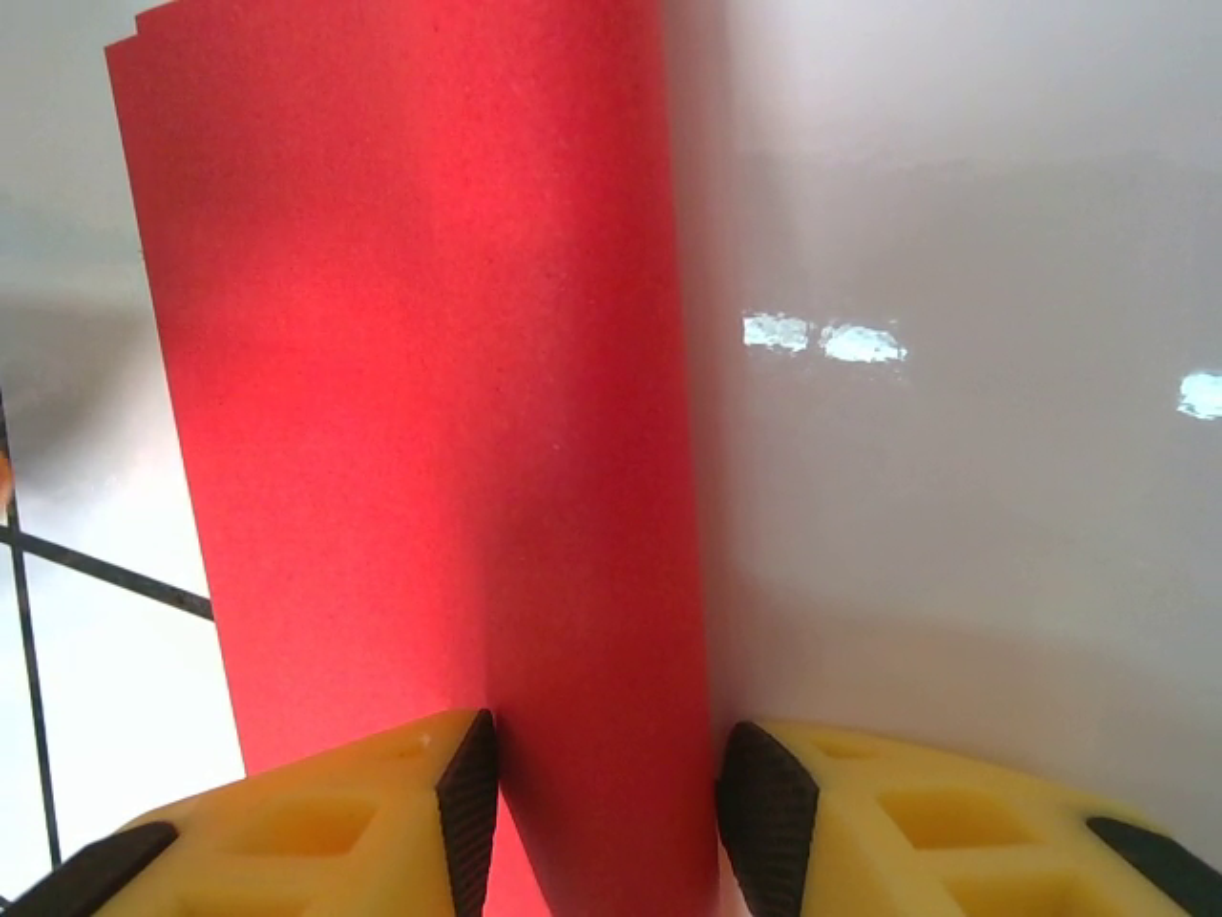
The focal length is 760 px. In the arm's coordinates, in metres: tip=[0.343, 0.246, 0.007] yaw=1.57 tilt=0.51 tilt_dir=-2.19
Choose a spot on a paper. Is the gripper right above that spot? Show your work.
Paper: pixel (382, 344)
Going straight down, the gripper lands at: (627, 745)
Gap right in the picture ≈ -0.028 m
Gap up in the picture ≈ 0.050 m
Picture right, in the arm's axes = (cos(yaw), sin(yaw)) = (cos(1.57), sin(1.57)) = (0.001, 1.000)
Picture up, in the arm's axes = (-sin(yaw), cos(yaw)) = (-1.000, 0.001)
Move = gap right × picture right + gap up × picture up = -0.028 × (0.001, 1.000) + 0.050 × (-1.000, 0.001) = (-0.050, -0.028) m
New position = tip + move = (0.343, 0.246) + (-0.050, -0.028) = (0.293, 0.218) m
Length of the move = √((-0.050)² + (-0.028)²) = 0.057 m
Lined up (within 0.02 m)? 0.057 ≥ 0.02, so no
